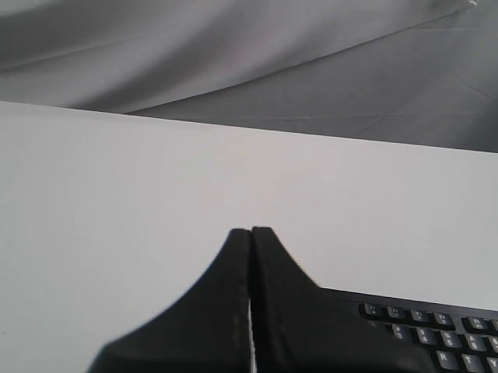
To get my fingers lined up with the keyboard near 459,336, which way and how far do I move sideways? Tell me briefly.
Looks like 0.160m to the right.
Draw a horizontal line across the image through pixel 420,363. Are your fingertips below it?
No.
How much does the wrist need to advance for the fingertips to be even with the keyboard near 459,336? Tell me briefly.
Something like 0.131m.
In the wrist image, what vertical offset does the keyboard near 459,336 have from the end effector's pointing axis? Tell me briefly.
0.152m down relative to the gripper axis.
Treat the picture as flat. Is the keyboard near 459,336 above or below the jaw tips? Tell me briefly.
In the picture, the keyboard near 459,336 is below the jaw tips.
